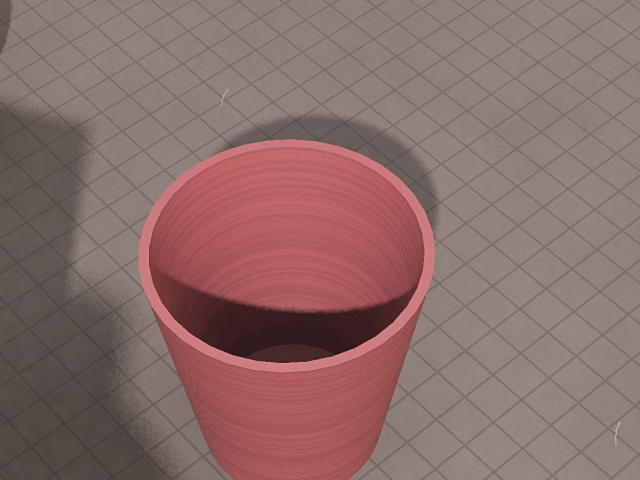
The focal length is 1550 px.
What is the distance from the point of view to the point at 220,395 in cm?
44.2

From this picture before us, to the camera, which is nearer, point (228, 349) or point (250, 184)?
point (250, 184)

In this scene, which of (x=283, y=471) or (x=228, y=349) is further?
(x=228, y=349)

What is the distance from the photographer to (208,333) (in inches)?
19.73

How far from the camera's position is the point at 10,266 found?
0.555m

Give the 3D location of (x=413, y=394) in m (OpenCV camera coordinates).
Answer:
(0.031, 0.052, 0.520)

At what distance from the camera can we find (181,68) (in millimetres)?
617

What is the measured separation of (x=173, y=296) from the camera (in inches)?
18.47

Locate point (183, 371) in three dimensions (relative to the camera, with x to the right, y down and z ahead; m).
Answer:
(-0.040, 0.038, 0.450)

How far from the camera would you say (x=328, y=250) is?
49.5 cm

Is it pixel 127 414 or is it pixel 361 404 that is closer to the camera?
pixel 361 404

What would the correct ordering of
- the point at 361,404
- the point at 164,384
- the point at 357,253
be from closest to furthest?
the point at 361,404 < the point at 357,253 < the point at 164,384

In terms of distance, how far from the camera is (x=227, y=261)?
49.2 centimetres

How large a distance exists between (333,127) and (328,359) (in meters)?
0.192

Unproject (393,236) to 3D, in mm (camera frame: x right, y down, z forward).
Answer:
(22, -1, 469)

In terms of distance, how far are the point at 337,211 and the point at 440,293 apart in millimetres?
79

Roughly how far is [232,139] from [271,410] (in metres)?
0.177

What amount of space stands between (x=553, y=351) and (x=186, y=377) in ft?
0.469

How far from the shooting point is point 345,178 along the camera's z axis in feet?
1.548

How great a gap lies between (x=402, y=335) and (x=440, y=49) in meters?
0.218

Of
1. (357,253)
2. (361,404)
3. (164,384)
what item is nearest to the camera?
(361,404)

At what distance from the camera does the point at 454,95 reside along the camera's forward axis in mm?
607

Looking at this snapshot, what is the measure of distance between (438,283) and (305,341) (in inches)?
2.19
